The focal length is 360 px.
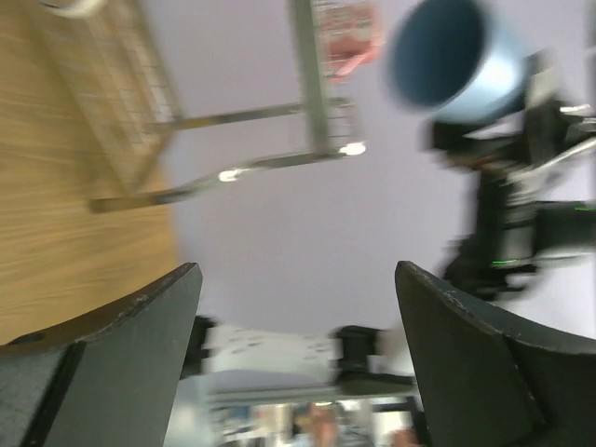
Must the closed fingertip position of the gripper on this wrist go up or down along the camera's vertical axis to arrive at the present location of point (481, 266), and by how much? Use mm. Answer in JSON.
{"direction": "down", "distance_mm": 24}

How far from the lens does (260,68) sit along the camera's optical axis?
31.39 inches

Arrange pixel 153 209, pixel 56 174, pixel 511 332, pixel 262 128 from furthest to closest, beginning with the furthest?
pixel 262 128
pixel 153 209
pixel 56 174
pixel 511 332

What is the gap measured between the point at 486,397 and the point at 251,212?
77.7 cm

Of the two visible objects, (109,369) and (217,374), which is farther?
(217,374)

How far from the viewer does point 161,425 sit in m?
0.11

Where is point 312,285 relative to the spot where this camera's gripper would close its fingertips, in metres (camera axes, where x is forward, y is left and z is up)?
(0.702, -0.028, -0.120)

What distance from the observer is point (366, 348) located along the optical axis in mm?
589

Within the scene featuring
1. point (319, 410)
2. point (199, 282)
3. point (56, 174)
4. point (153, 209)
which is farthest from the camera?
point (319, 410)

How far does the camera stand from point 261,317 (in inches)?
34.44

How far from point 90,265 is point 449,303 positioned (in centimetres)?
55.5

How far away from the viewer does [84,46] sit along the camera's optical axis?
0.55 metres

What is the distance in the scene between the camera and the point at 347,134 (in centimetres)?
63.4

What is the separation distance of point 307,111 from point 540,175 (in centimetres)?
27.6

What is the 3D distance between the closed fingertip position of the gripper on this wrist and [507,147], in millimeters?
260

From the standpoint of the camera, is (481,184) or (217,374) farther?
(217,374)

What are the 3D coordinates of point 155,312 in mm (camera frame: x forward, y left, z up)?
(102, 41, -24)

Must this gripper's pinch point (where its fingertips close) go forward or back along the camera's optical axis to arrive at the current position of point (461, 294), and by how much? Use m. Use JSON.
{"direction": "back", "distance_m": 0.046}

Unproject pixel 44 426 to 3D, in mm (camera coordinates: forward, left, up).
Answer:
(63, 45, -35)

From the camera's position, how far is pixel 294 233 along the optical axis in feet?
2.74

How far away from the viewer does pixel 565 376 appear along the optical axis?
0.05 metres

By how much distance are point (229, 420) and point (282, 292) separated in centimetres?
35.7

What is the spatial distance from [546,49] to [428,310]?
0.89m

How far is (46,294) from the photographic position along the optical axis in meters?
0.44

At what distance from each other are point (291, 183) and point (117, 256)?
38.7cm

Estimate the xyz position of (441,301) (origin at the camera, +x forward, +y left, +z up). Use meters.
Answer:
(0.099, -0.038, -0.021)

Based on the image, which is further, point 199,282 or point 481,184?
point 481,184
